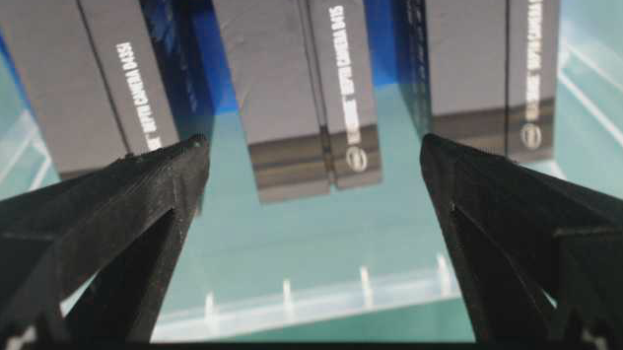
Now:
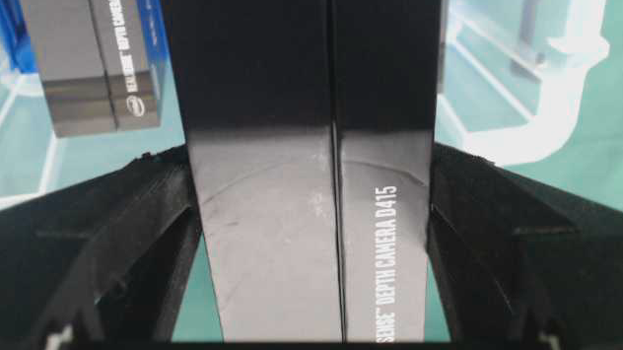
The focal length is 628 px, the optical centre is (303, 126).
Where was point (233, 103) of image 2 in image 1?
out of view
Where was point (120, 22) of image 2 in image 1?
[143, 100]
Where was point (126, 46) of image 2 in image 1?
[152, 128]
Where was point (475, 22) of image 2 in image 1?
[587, 53]
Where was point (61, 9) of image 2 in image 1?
[72, 90]
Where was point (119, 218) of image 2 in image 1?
on the gripper
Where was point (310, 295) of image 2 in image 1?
out of view
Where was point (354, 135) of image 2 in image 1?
out of view
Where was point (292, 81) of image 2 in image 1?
out of view
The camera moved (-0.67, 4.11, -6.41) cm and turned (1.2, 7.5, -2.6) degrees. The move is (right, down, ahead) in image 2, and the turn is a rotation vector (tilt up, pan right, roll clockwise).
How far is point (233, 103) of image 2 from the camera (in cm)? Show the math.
Same point in image 1: out of view, so can't triangulate
Estimated depth ~ 12.4 cm
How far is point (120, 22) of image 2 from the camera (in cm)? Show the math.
Same point in image 1: (143, 100)
Lens distortion: small
Without the rotation = (143, 100) rotated by (-1.2, -7.5, 2.6) degrees = (53, 103)
Disparity in y = 103 - 22 = 81 px
Pixels from centre = 103 - 126 = -23 px
Depth = (focal length * move down - pixels from centre * move ahead) / disparity = (628 * 4.11 - (-23) * (-6.41)) / 81 = (2581.08 - 147.43) / 81 = 2433.65 / 81 = 30.0 cm
